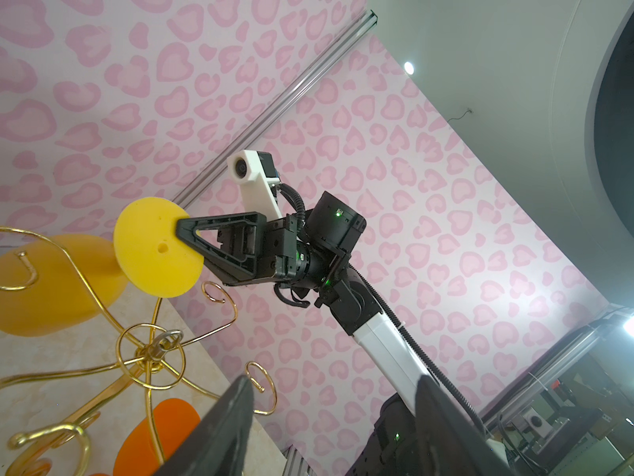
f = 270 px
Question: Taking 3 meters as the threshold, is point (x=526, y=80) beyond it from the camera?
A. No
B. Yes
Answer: A

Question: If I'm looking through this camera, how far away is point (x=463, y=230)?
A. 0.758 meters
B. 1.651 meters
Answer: A

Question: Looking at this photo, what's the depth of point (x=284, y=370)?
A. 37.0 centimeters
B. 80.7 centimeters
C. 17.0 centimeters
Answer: B

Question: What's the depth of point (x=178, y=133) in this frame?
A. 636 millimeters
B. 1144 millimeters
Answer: A

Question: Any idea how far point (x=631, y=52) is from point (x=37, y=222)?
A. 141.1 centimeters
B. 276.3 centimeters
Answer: B

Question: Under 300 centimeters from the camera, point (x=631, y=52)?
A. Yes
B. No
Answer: A

